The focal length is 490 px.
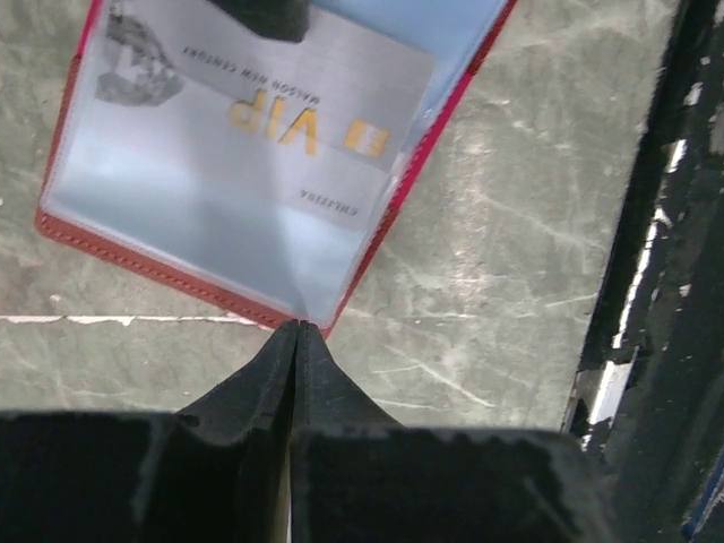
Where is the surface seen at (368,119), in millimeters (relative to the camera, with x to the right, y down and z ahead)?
(2, -44, 143)

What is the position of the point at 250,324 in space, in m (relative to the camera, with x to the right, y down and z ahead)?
(-0.041, 0.019, 0.175)

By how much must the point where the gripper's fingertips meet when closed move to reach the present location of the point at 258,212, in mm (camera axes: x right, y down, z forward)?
(-13, -37, 2)

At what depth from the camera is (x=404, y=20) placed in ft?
0.446

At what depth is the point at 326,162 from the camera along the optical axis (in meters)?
0.145

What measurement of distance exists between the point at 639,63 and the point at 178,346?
176mm

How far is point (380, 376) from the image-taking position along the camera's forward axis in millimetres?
189

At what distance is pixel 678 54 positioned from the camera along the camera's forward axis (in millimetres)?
151

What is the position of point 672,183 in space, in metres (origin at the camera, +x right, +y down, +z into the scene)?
(0.101, -0.028, 0.167)

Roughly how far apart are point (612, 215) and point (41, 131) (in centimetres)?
18.6

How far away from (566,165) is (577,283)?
4.4 cm

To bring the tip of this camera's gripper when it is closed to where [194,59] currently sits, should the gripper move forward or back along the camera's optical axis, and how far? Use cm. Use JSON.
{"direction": "back", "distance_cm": 1.8}

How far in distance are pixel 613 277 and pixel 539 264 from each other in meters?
0.028

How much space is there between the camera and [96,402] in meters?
0.182

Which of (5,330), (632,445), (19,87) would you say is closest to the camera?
(19,87)

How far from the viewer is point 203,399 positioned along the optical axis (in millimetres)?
84

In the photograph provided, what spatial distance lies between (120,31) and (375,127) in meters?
0.075

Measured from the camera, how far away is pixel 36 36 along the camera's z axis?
13.1 cm

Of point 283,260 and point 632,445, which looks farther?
point 632,445

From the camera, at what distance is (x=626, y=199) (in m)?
0.169

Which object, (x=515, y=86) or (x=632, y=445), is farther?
(x=632, y=445)

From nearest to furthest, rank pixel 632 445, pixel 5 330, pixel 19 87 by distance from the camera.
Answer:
1. pixel 19 87
2. pixel 5 330
3. pixel 632 445

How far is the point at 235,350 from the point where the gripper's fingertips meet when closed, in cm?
4.3

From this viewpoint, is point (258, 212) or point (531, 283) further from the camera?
point (531, 283)

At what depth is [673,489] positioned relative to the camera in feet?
0.738

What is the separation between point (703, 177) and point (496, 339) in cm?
8.5

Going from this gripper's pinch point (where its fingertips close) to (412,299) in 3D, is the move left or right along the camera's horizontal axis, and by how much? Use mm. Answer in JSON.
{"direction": "right", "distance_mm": 37}
